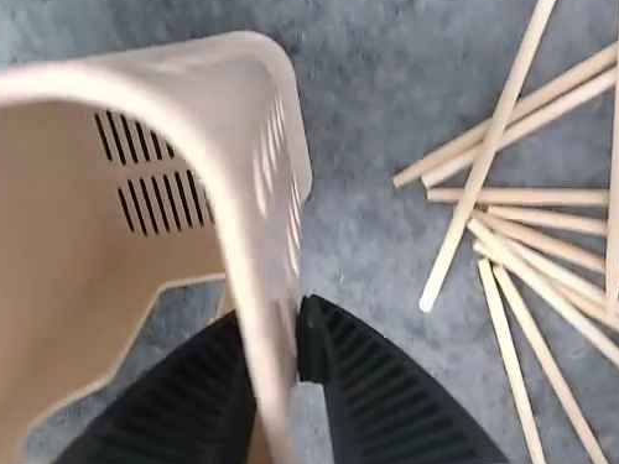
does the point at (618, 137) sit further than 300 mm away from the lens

No

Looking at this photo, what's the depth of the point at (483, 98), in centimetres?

21.7 cm

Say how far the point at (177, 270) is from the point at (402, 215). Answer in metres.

0.097 m

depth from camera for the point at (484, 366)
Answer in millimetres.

248 mm

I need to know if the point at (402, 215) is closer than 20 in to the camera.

Yes

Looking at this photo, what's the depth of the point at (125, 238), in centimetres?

23.9 cm

